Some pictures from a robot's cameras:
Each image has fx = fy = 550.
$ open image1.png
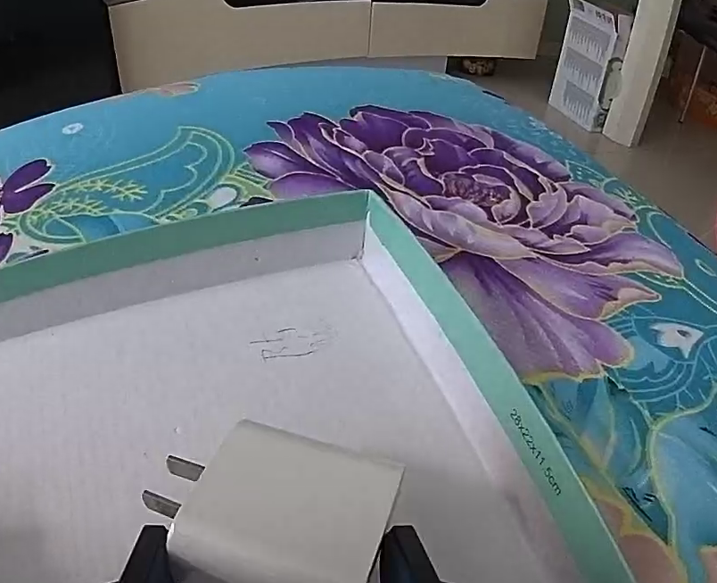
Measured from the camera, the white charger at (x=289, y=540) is 101 mm away.
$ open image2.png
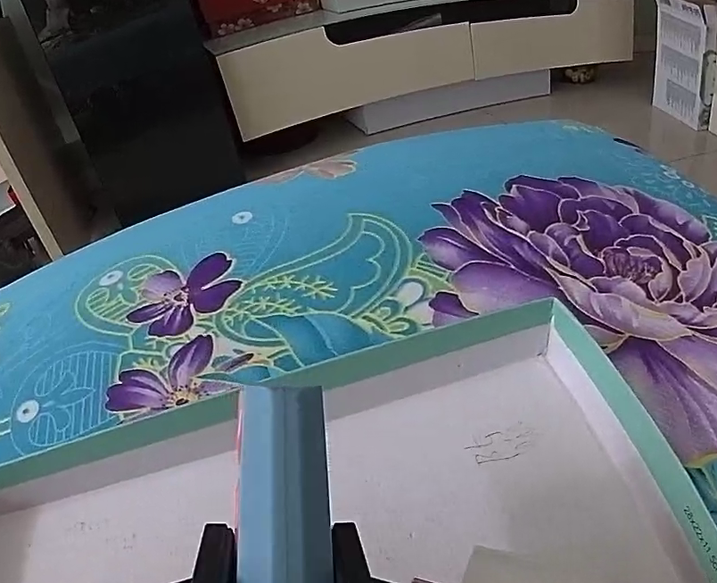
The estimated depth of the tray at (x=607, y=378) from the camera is 190 mm.
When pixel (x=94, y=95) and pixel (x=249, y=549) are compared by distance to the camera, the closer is pixel (x=249, y=549).
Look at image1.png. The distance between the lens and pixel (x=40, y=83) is 987 mm.
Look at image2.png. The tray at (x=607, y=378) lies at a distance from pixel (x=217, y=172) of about 1174 mm.
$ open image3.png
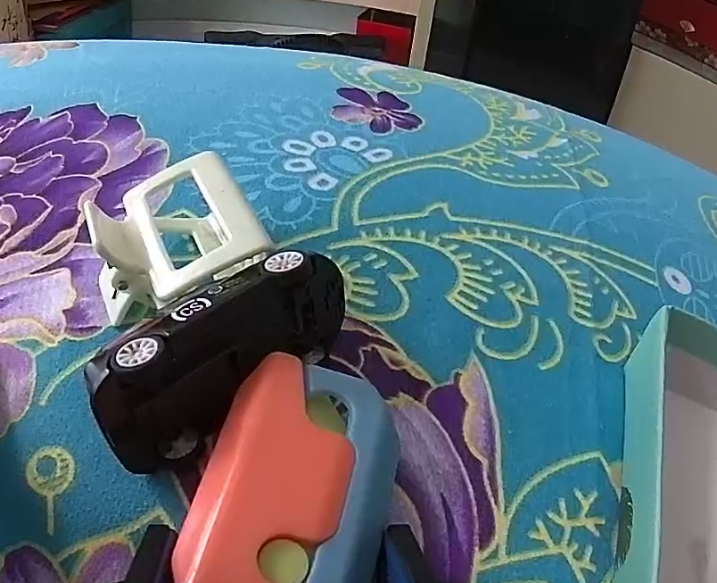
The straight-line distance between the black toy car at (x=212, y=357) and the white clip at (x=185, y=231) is 47 mm.
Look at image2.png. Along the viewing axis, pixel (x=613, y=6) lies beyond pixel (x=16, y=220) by 301 mm.
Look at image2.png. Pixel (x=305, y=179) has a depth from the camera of 370 mm.
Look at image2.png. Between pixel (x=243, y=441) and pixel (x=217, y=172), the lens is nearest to pixel (x=243, y=441).
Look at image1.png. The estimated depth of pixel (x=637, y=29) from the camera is 1321 mm.
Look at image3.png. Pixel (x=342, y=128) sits 245 mm from the camera.
